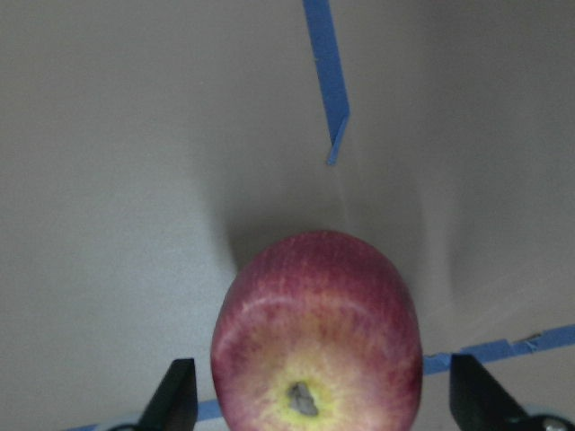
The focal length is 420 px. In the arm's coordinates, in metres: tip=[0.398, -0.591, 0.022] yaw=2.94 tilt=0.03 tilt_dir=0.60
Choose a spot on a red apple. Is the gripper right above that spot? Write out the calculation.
Red apple: at (316, 345)
Going straight down, the gripper lands at: (320, 365)
Gap right in the picture ≈ -0.002 m
Gap up in the picture ≈ 0.024 m
Picture right, in the arm's axes = (cos(yaw), sin(yaw)) = (cos(2.94), sin(2.94)) = (-0.980, 0.200)
Picture up, in the arm's axes = (-sin(yaw), cos(yaw)) = (-0.200, -0.980)
Move = gap right × picture right + gap up × picture up = -0.002 × (-0.980, 0.200) + 0.024 × (-0.200, -0.980) = (-0.003, -0.024) m
Target = tip + move = (0.398, -0.591) + (-0.003, -0.024) = (0.395, -0.615) m
Length of the move = √((-0.003)² + (-0.024)²) = 0.024 m
Lined up (within 0.02 m)? 0.024 ≥ 0.02, so no
